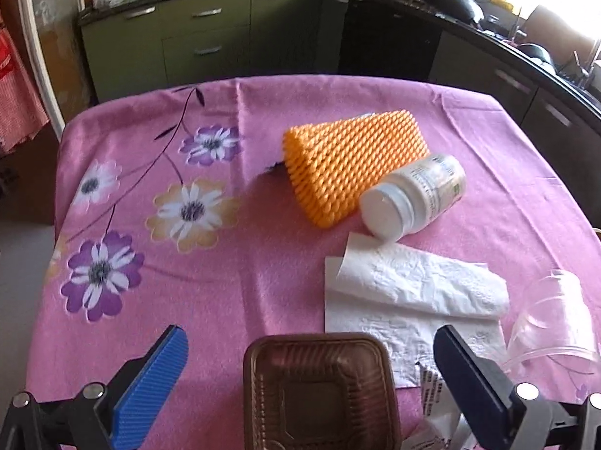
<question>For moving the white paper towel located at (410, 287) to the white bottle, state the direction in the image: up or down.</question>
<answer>up</answer>
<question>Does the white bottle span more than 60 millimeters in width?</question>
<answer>no</answer>
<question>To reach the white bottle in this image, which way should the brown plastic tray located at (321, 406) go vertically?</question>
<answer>up</answer>
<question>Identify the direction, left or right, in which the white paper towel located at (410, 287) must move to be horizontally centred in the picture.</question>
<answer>left</answer>
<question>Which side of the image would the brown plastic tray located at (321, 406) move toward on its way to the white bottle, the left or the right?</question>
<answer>right</answer>
